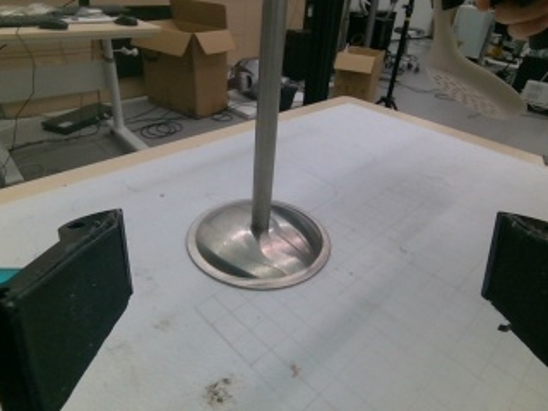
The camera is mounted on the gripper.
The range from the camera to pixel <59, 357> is 63 mm.
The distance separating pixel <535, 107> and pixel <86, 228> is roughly 3806 mm.
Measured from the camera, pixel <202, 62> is 2259 mm away.
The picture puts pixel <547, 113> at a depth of 3044 mm.
